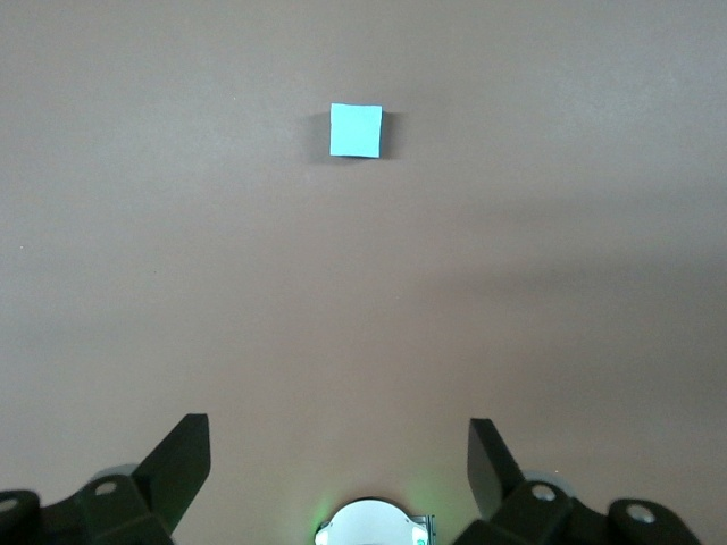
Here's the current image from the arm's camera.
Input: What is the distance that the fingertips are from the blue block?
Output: 0.450 m.
